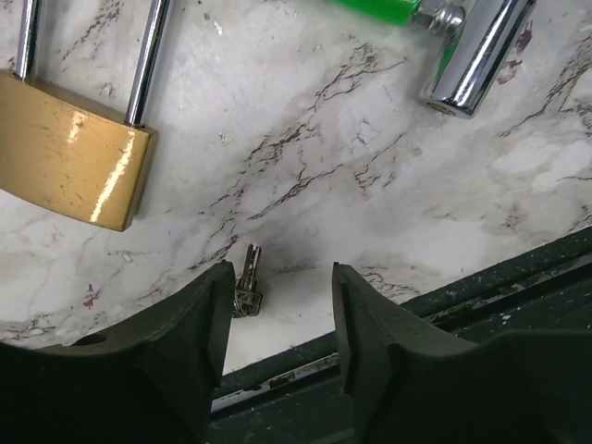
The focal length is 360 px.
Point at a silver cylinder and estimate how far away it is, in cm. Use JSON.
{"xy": [474, 55], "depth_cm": 11.7}
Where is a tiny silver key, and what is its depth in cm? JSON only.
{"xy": [247, 298], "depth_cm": 17.6}
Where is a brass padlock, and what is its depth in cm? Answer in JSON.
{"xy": [75, 156], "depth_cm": 13.6}
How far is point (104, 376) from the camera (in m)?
0.052
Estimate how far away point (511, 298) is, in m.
0.190
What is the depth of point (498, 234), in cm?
16.9
